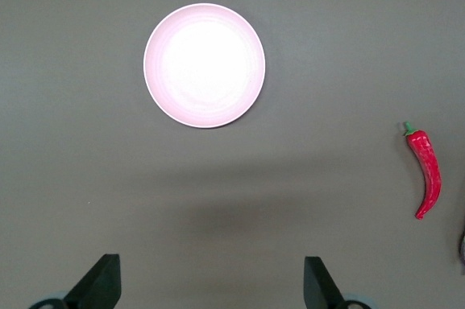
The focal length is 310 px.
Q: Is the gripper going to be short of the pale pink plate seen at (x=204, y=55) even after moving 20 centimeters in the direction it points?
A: Yes
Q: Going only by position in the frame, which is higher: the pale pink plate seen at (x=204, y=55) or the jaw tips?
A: The pale pink plate seen at (x=204, y=55)
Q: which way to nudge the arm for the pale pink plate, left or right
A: Left
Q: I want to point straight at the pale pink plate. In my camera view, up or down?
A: Up
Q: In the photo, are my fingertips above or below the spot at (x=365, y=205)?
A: Below
